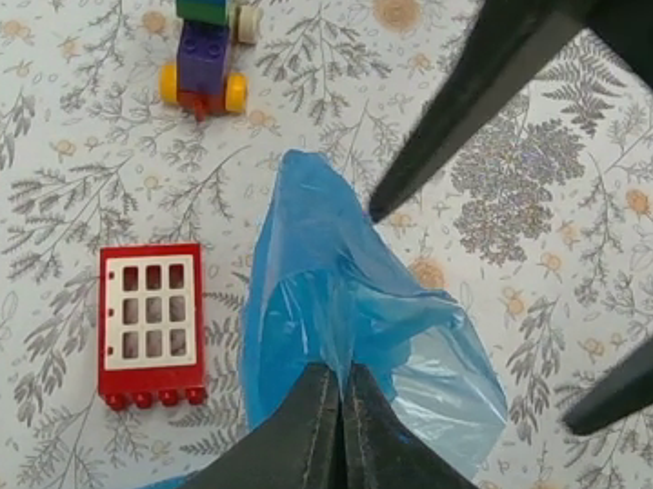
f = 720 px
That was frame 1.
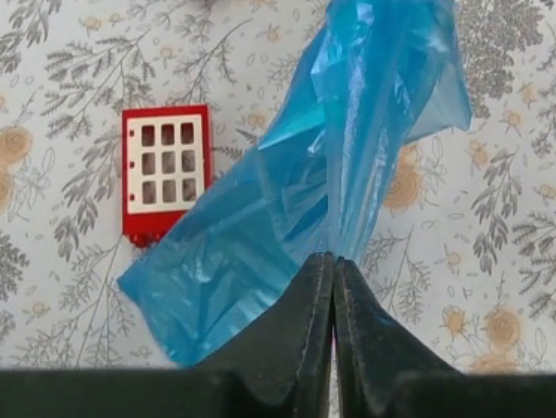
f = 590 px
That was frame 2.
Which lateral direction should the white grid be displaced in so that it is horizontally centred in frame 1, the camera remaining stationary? right
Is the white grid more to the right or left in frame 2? left
